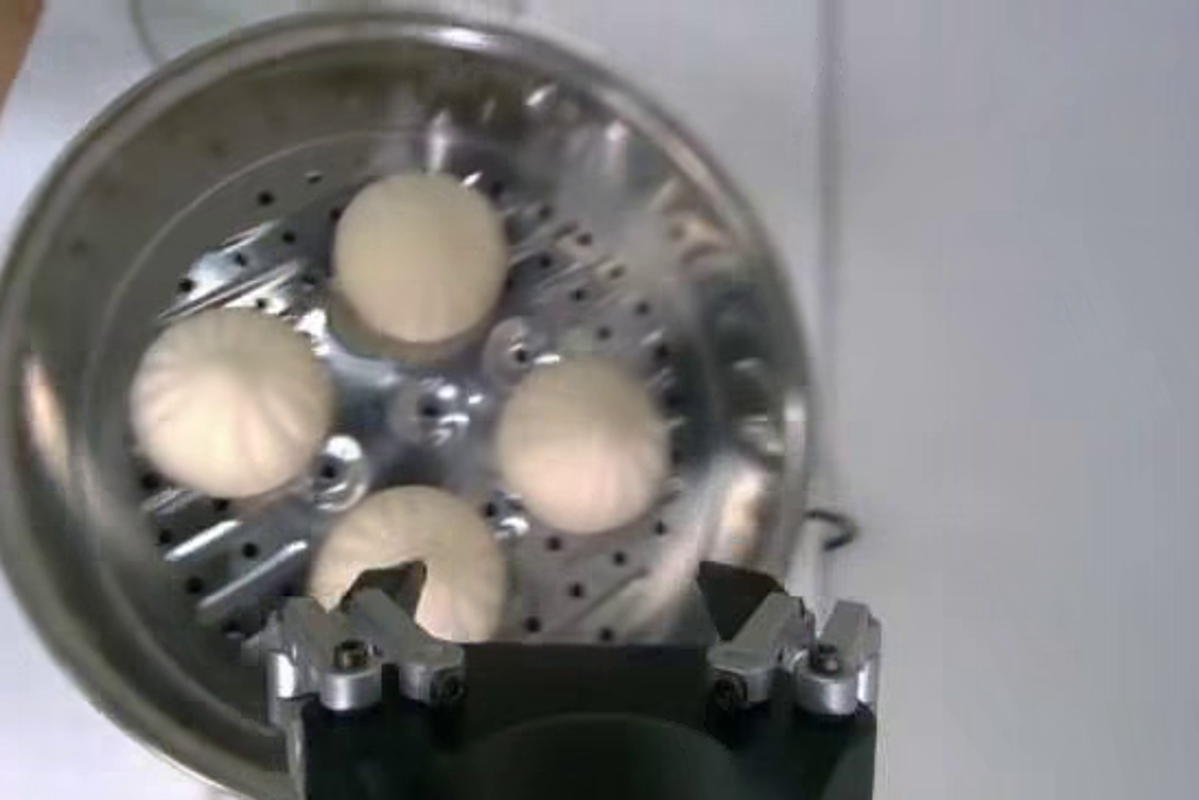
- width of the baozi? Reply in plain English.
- Probably around 7.5 cm.
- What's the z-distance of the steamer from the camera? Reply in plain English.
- Depth: 26.2 cm.
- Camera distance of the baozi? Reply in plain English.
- Estimated at 30.0 cm.
